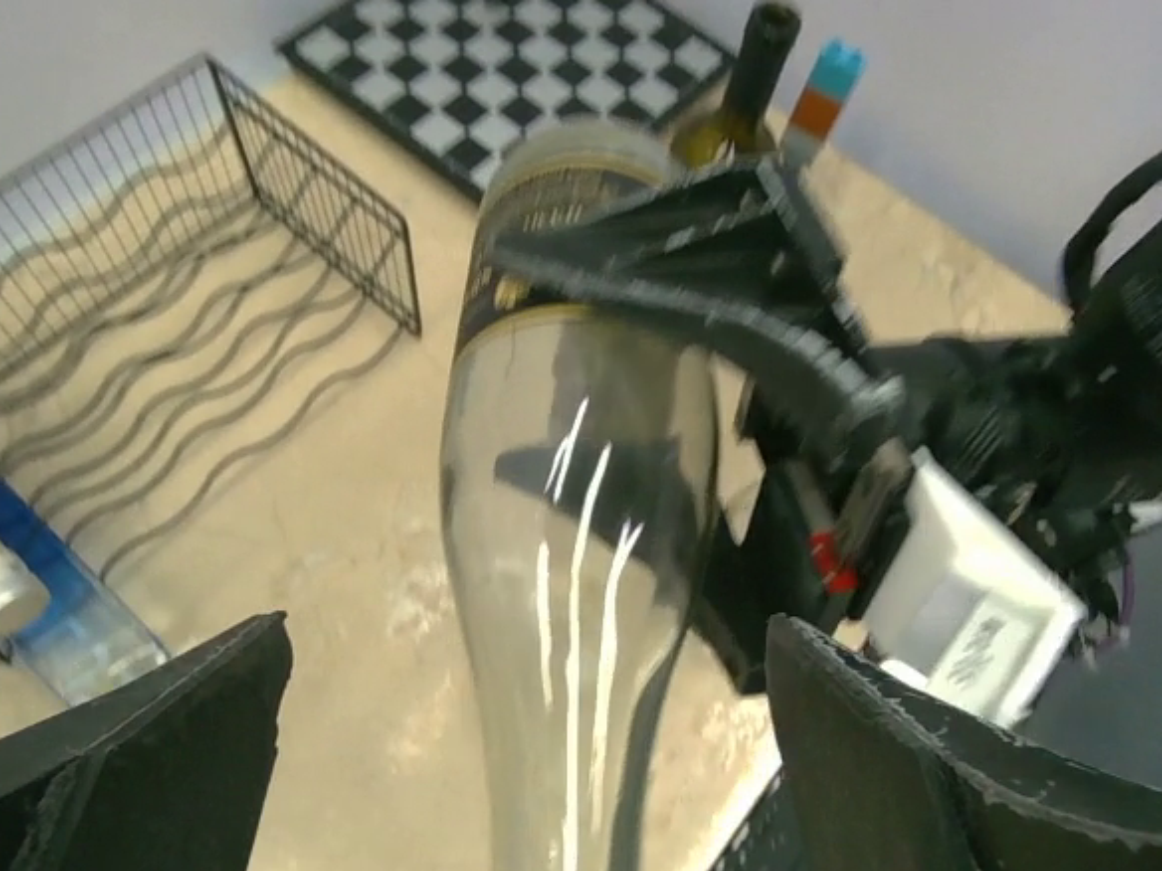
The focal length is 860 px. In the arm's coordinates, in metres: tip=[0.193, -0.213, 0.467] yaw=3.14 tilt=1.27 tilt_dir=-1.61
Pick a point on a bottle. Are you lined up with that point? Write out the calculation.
Bottle: at (580, 426)
Spot straight below the gripper: (510, 686)
Error right in the picture ≈ 0.016 m
Error up in the picture ≈ 0.064 m
Picture right, in the arm's axes = (cos(yaw), sin(yaw)) = (cos(3.14), sin(3.14)) = (-1.000, 0.002)
Picture up, in the arm's axes = (-sin(yaw), cos(yaw)) = (-0.002, -1.000)
Move = error right * picture right + error up * picture up = 0.016 * (-1.000, 0.002) + 0.064 * (-0.002, -1.000) = (-0.016, -0.064) m
Target = tip + move = (0.193, -0.213) + (-0.016, -0.064) = (0.177, -0.277) m
Length of the move = sqrt((-0.016)^2 + (-0.064)^2) = 0.066 m
Lined up (within 0.02 m)? 0.066 >= 0.02, so no
